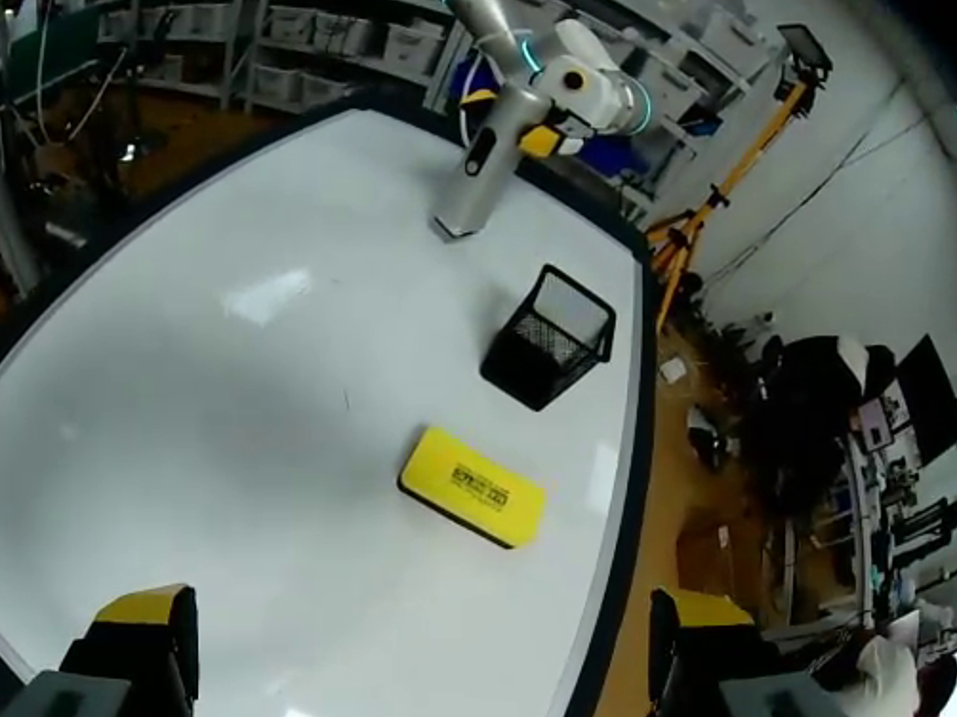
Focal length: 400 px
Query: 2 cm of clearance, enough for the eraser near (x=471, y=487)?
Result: No.
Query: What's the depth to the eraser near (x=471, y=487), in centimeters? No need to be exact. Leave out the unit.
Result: 29
